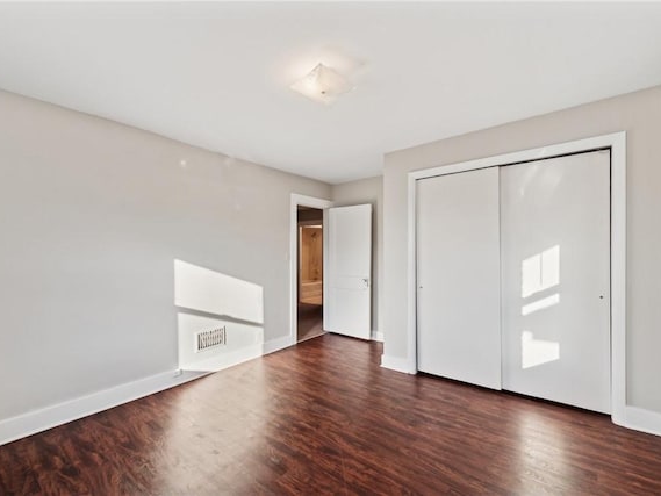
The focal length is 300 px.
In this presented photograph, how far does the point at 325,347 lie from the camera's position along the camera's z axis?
162 inches

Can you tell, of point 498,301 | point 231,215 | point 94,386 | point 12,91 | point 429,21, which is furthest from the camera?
point 231,215

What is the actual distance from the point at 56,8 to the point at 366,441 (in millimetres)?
2952

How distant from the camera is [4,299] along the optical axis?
77.6 inches

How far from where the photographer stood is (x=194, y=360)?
3.09 metres

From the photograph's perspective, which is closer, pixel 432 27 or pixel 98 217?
pixel 432 27

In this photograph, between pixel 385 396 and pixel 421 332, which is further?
pixel 421 332

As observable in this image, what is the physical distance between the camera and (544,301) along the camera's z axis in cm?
266

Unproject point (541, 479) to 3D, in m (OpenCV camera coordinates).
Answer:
(1.20, 1.32, 1.77)

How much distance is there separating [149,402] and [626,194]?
414cm

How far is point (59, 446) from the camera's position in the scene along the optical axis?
1.96 meters

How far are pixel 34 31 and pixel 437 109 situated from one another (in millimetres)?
2574

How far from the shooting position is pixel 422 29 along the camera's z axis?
157cm

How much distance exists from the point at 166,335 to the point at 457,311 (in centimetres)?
286

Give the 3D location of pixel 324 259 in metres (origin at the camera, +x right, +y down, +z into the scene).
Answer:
(-0.11, 0.19, 5.00)

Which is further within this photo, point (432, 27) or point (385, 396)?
point (385, 396)

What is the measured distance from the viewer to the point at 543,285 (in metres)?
2.66

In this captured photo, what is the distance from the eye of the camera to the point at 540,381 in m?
2.68

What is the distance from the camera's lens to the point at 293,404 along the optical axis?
100 inches

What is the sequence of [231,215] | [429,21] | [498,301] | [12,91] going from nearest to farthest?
[429,21], [12,91], [498,301], [231,215]

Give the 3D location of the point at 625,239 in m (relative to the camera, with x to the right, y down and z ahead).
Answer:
(2.15, -0.06, 2.29)

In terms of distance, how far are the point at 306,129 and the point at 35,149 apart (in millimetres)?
2071

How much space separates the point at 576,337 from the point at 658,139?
60.9 inches
